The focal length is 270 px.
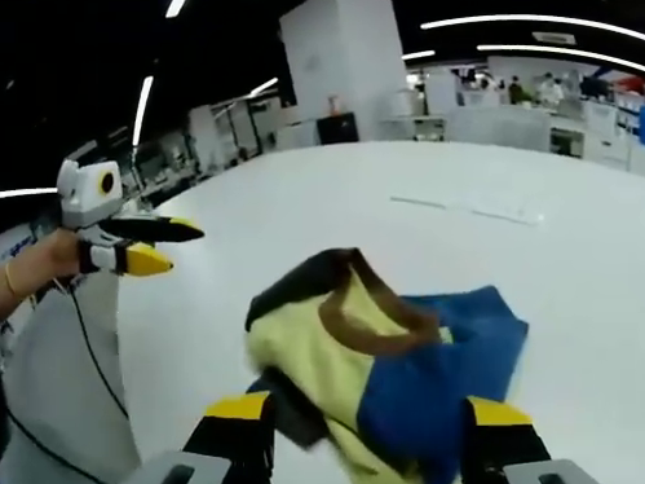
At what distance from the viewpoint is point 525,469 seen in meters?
0.036

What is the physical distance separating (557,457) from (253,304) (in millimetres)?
316

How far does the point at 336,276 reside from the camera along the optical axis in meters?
0.274

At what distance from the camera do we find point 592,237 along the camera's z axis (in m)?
0.256

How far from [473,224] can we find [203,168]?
5.556 metres

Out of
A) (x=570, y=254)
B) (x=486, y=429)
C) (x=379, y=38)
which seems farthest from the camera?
(x=379, y=38)

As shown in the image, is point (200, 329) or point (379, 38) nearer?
point (200, 329)

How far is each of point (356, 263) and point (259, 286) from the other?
16.9cm

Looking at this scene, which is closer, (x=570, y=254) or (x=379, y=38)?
(x=570, y=254)

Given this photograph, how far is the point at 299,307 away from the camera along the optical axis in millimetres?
255

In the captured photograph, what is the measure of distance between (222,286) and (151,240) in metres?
0.160

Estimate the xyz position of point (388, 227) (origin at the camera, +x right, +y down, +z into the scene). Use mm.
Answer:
(104, -24, 430)

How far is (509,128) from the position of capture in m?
0.798

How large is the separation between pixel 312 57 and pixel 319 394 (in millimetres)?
3556

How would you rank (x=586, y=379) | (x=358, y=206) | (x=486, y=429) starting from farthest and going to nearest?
1. (x=358, y=206)
2. (x=586, y=379)
3. (x=486, y=429)

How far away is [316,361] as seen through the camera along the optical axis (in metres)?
0.191

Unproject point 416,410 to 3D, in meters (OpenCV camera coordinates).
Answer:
(0.050, 0.093, 0.125)

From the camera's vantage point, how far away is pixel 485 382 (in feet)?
0.422

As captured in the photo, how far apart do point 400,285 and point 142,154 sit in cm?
568.7

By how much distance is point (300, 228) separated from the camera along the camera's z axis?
512mm

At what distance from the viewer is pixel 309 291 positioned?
11.05 inches

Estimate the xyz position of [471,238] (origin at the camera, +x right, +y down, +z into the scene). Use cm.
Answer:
(20.3, -0.8, 34.0)
